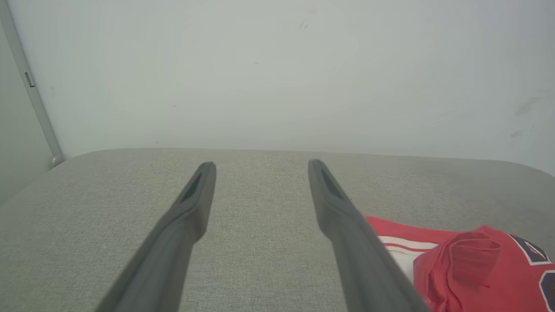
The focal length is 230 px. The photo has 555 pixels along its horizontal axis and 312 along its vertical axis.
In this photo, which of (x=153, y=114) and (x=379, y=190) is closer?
(x=379, y=190)

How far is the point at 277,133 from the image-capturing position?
666mm

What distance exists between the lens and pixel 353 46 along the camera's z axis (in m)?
0.569

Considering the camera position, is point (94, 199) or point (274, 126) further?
point (274, 126)

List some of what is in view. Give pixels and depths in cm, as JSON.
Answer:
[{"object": "garment", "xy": [475, 267], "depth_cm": 19.8}]

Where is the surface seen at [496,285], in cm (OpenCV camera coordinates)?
(20.3, 12.0, 21.1)

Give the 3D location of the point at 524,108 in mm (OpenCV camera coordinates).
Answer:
(756, -146, 689)

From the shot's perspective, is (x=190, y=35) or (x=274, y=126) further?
(x=274, y=126)

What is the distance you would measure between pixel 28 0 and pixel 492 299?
3.029 feet

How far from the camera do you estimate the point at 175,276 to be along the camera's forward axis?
0.064 m

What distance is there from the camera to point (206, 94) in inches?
23.63

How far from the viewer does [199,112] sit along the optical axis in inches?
24.56

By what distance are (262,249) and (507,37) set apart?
0.813 metres

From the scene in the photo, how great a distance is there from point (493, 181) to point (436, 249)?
39.0 centimetres

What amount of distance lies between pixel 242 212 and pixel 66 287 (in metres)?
0.196

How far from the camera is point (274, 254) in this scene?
0.267 m

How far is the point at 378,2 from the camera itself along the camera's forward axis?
0.526 metres

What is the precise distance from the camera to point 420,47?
0.581m
